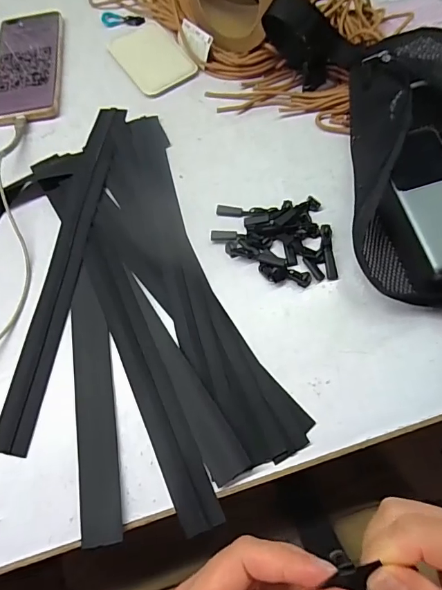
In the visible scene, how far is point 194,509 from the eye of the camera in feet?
0.990

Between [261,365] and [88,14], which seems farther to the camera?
[88,14]

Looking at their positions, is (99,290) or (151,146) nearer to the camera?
(99,290)

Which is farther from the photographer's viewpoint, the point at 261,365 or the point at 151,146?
the point at 151,146

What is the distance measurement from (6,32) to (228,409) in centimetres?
51.6

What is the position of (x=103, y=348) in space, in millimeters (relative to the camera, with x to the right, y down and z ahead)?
(-98, 45, 351)

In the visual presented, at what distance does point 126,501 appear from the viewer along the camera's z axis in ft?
1.005

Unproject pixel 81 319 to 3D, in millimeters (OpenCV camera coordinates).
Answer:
(-121, 21, 362)

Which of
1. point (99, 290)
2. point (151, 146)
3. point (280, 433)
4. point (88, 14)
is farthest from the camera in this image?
point (88, 14)

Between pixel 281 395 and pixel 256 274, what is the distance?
107mm

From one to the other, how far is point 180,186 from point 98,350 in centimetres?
17.7

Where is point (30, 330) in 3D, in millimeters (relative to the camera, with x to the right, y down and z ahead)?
(-165, 31, 362)

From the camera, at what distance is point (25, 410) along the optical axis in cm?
33.4

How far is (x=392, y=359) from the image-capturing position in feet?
1.121

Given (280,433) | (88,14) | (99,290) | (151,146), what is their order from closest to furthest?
(280,433) → (99,290) → (151,146) → (88,14)

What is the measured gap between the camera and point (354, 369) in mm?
339

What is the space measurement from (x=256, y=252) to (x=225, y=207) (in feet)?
0.183

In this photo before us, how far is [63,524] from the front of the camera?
0.300 m

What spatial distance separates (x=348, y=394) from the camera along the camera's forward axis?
0.331 meters

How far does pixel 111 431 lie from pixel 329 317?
199mm

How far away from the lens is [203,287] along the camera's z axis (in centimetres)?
37.0

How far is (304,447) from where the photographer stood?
315 millimetres

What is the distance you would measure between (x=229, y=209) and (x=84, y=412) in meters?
0.219
